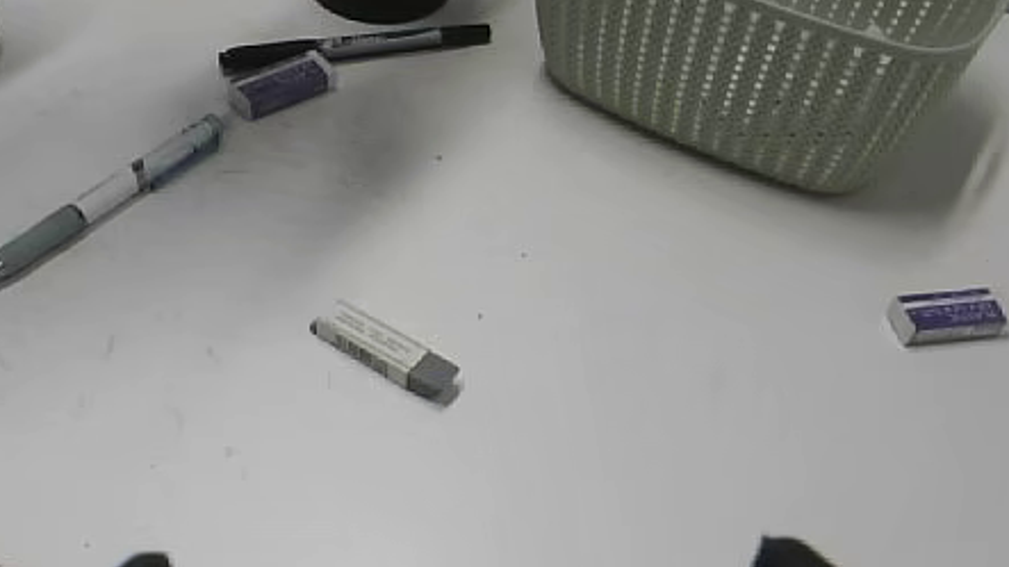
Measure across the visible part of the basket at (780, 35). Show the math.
Real size ≈ 18.8 cm
Edges: (543, 45), (980, 45)
Size in the image = 980 - 543 = 437 px
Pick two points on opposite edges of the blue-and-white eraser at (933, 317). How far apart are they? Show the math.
Real size ≈ 4.6 cm
Edges: (891, 322), (1005, 311)
Size in the image = √((1005 - 891)² + (322 - 311)²) = 115 px
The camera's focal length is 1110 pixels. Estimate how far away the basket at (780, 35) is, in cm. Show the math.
Depth = focal length · real size / size in the image = 1110 · 18.8 / 437 = 47.8 cm
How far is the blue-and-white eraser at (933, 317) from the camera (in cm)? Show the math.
Depth = focal length · real size / size in the image = 1110 · 4.6 / 115 = 44.4 cm
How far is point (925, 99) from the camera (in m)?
0.46
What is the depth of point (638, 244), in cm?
48.3
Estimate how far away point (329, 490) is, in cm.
39.0
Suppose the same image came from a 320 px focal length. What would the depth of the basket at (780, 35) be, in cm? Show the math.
Depth = focal length · real size / size in the image = 320 · 18.8 / 437 = 13.8 cm
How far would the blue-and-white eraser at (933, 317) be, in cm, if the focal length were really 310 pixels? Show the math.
Depth = focal length · real size / size in the image = 310 · 4.6 / 115 = 12.4 cm
